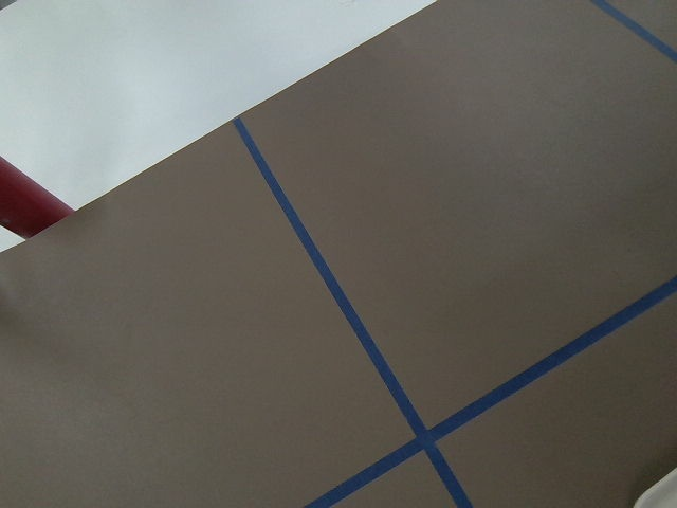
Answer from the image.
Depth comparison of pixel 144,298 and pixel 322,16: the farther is pixel 322,16.
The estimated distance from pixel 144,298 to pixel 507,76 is 44 centimetres.
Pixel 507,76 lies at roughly 51 centimetres from the camera.
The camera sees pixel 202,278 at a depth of 49 centimetres.
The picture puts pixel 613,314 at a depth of 39 centimetres.
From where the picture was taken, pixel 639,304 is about 39 centimetres away.
